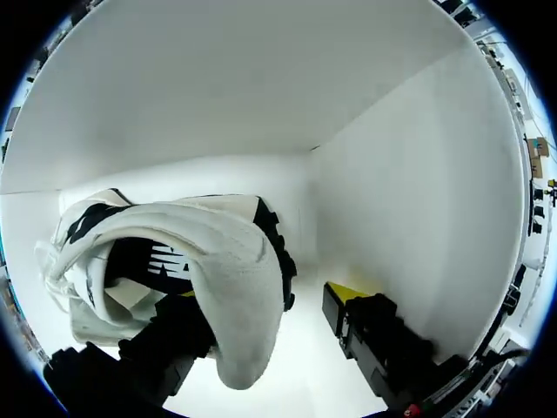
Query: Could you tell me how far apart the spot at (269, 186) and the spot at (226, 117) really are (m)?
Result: Approximately 0.078 m.
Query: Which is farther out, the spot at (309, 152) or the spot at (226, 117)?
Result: The spot at (309, 152) is further.
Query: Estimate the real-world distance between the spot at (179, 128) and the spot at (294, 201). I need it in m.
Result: Roughly 0.101 m.
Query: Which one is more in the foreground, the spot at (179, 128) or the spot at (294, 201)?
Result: The spot at (179, 128), by the look of it.
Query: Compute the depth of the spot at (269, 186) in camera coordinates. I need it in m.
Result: 0.145 m from the camera.
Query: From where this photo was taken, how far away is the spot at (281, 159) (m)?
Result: 0.143 m.
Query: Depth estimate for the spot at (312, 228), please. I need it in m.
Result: Approximately 0.150 m.
